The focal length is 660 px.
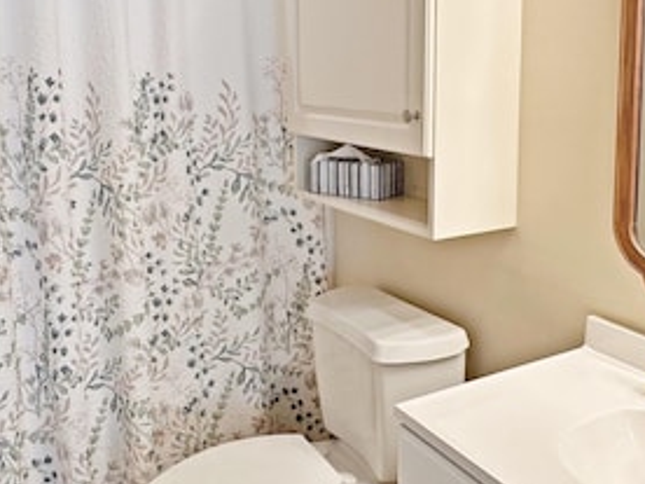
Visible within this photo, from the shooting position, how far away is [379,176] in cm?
167

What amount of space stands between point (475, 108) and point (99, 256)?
1110 mm

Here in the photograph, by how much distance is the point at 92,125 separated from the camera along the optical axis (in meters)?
1.76

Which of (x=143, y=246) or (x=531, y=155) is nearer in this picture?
(x=531, y=155)

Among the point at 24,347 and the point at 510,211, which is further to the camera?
the point at 24,347

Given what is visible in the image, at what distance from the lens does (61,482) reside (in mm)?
1966

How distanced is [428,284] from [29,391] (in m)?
1.10

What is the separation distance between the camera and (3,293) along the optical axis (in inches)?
68.3

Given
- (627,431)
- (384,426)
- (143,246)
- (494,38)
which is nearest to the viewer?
(627,431)

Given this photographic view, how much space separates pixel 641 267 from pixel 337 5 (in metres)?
0.88

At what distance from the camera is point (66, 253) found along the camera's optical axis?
1771 mm

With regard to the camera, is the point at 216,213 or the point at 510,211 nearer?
the point at 510,211

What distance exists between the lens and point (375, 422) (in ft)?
5.26

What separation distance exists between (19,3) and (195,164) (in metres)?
0.62

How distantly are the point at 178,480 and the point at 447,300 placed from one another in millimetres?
763

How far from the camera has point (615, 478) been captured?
1065 mm

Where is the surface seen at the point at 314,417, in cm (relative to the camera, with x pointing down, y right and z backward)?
(54, -2, -224)

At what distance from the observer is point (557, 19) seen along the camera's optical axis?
1265 millimetres

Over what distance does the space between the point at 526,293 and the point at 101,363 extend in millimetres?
1168

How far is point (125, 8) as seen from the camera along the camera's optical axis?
173 cm

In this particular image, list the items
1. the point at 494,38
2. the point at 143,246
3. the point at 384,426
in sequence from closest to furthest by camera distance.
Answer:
the point at 494,38 → the point at 384,426 → the point at 143,246

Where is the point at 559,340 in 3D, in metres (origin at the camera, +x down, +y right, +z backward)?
(0.19, 0.49, -1.39)

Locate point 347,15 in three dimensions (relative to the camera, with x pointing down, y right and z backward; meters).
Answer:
(-0.54, 0.06, -1.50)
